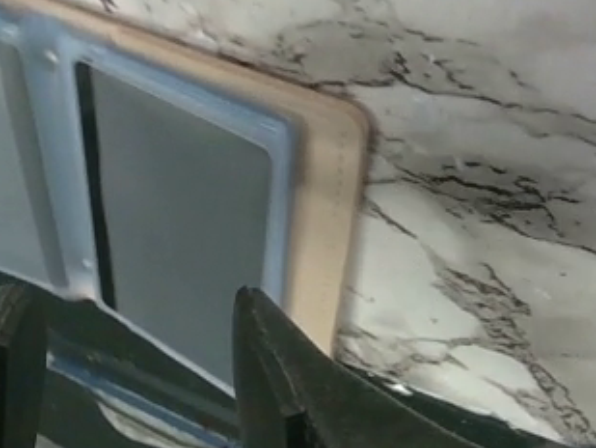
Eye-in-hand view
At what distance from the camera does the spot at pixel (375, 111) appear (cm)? 15.7
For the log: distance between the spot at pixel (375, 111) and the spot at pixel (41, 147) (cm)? 9.3
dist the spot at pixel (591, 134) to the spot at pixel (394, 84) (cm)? 3.3
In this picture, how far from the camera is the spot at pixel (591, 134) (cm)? 13.9
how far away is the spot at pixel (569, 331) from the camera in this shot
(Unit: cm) 16.7
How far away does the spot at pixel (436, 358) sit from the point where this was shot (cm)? 19.1
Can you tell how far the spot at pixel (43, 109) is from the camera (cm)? 19.6
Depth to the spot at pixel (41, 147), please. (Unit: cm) 20.7
